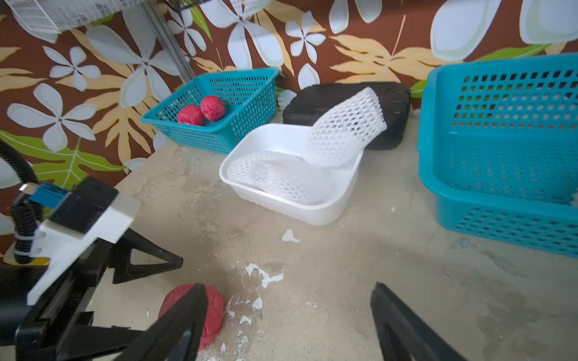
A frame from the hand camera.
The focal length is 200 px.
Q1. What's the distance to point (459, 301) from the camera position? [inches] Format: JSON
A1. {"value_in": 8.7}

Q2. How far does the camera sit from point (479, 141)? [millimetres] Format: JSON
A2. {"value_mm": 342}

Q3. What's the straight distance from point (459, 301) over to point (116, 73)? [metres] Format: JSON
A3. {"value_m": 0.872}

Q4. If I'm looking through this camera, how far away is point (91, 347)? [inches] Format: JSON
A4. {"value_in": 5.7}

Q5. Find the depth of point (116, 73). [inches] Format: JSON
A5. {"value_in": 23.0}

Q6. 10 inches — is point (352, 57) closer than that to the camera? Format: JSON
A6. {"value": false}

